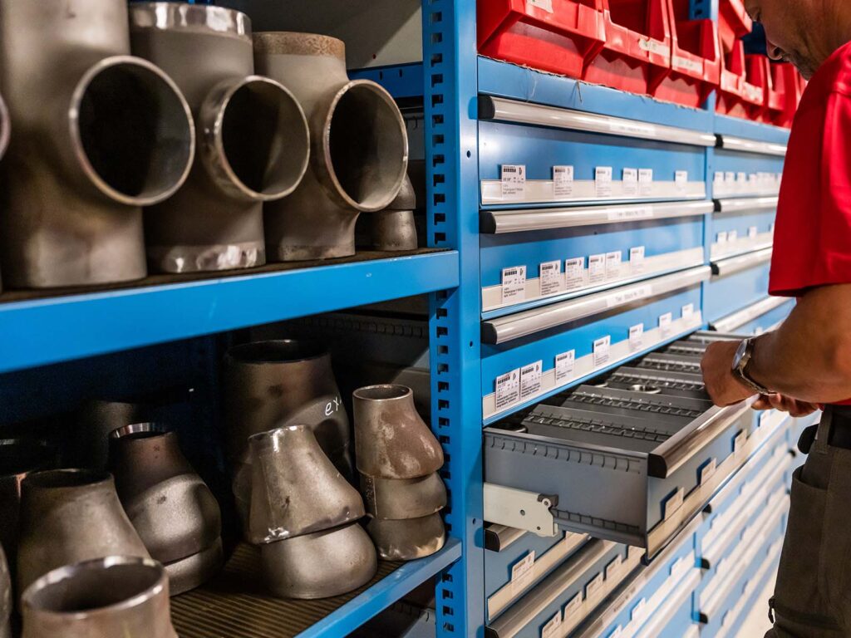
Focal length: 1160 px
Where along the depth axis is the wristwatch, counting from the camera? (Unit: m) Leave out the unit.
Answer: 1.65
